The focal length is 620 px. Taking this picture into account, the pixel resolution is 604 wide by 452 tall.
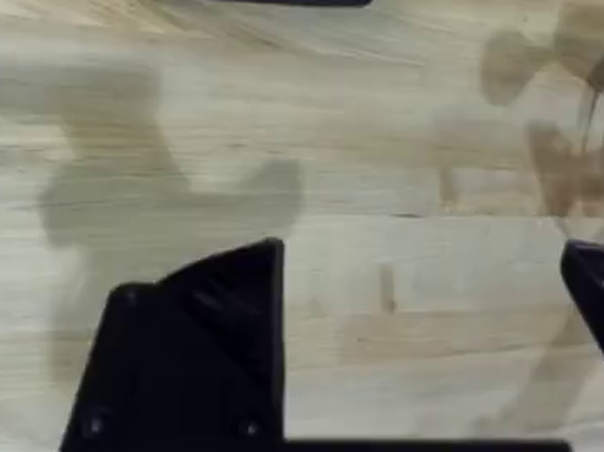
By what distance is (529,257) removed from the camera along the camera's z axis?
0.639 metres

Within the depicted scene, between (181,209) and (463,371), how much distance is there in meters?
0.325

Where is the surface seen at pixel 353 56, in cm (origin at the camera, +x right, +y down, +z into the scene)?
(4.5, -14.9, 54.5)

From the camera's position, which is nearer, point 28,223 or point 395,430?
point 28,223

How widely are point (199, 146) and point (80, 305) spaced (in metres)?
0.154

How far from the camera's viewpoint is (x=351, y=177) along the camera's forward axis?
0.552 m

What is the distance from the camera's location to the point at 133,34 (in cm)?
47.1

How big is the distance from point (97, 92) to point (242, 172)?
12.8 centimetres

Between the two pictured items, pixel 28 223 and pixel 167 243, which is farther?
pixel 167 243

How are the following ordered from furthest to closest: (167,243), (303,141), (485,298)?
(485,298), (303,141), (167,243)

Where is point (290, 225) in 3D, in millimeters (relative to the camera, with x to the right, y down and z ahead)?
(-10, -1, 531)

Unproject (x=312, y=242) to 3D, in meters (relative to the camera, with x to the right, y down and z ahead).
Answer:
(0.009, 0.014, 0.542)

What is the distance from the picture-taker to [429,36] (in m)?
0.575

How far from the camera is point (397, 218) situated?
1.882ft

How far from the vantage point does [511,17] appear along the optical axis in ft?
2.002

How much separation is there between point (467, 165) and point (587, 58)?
0.187m

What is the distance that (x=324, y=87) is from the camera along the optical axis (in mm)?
536

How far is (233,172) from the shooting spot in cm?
50.9

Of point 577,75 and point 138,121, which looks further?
point 577,75

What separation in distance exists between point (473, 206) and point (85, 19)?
385 millimetres

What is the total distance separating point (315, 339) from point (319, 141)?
6.84 inches

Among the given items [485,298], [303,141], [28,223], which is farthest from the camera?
[485,298]

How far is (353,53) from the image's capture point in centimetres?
54.5
